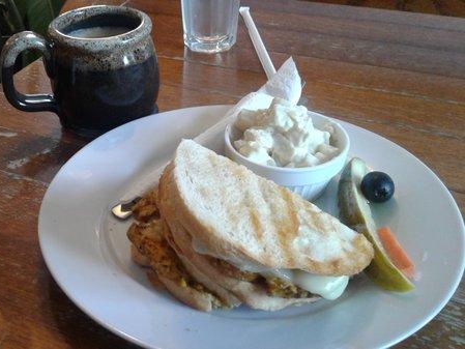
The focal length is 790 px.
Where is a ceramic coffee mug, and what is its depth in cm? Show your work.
Position in the image: (90, 68)
Edges: (1, 77), (156, 62)
Apparent size = √((156 − 1)² + (77 − 62)²) = 156 px
Real size ≈ 11.4 cm
Depth = focal length × real size / apparent size = 790 × 11.4 / 156 = 57.7 cm
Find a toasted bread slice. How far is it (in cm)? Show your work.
Position in the image: (256, 216)
Edges: (163, 177), (364, 266)
Apparent size = √((364 − 163)² + (266 − 177)²) = 220 px
Real size ≈ 12.8 cm
Depth = focal length × real size / apparent size = 790 × 12.8 / 220 = 46.0 cm
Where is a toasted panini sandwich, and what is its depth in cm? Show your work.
Position in the image: (239, 237)
Edges: (136, 208), (359, 270)
Apparent size = √((359 − 136)² + (270 − 208)²) = 231 px
Real size ≈ 13.3 cm
Depth = focal length × real size / apparent size = 790 × 13.3 / 231 = 45.5 cm
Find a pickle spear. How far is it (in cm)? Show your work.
Position in the image: (367, 227)
Edges: (344, 168), (393, 290)
Apparent size = √((393 − 344)² + (290 − 168)²) = 131 px
Real size ≈ 8.3 cm
Depth = focal length × real size / apparent size = 790 × 8.3 / 131 = 50.1 cm
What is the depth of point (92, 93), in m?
0.573
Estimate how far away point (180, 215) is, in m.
0.454
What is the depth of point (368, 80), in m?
0.686
